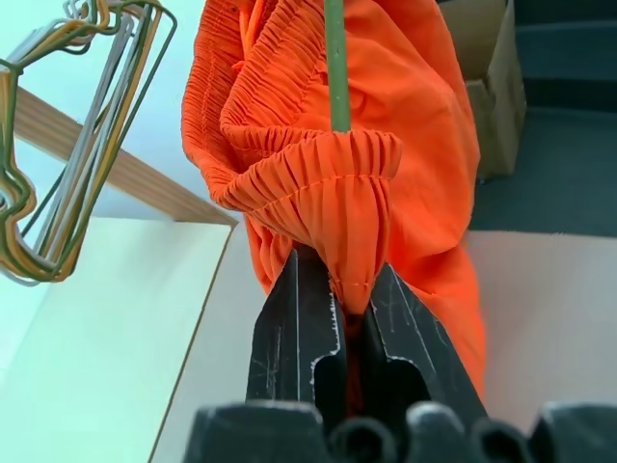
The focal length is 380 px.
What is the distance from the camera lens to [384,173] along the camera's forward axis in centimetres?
6.6

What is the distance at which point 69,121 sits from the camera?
1.161ft

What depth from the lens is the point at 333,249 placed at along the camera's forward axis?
0.216 feet

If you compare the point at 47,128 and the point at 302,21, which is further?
the point at 47,128

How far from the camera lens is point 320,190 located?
6.5 cm

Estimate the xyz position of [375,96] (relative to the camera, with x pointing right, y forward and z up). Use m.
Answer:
(0.022, 0.116, 0.041)

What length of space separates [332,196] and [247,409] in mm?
35

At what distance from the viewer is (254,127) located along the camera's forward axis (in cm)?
10.4

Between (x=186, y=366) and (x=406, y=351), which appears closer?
(x=406, y=351)

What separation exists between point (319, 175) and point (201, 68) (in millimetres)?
89

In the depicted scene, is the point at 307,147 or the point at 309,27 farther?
the point at 309,27

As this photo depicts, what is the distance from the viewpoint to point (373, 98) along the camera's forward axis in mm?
117

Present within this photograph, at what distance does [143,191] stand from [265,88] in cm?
41.7

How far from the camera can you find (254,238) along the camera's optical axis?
0.11m

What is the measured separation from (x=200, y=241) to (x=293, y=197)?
460 mm

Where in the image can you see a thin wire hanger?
[336, 67]

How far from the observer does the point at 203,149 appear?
113 millimetres

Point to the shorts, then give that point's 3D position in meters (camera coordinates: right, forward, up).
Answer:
(386, 175), at (0.014, 0.066, 0.009)

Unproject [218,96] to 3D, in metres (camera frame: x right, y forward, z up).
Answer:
(-0.028, 0.127, 0.045)
